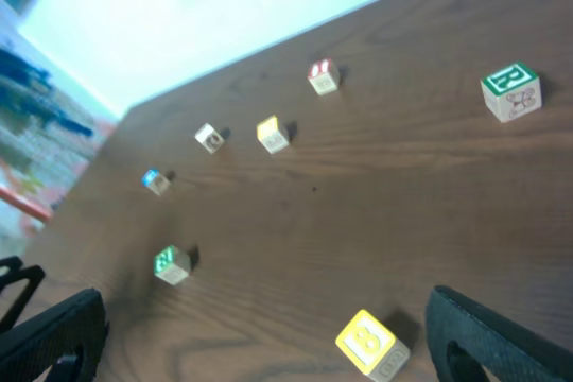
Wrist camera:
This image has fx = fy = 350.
After a left-right flip of the image, is the green cube at (x=172, y=260) to the right or left of the yellow block at (x=266, y=127)?

right

Scanning sideways across the image, starting from which edge, right or left, would the green cube at (x=172, y=260) turn up later?

right

Tearing strips off a print of this image starting at its top, which of the yellow block at (x=266, y=127) or the green cube at (x=172, y=260) is torn away first?

the yellow block

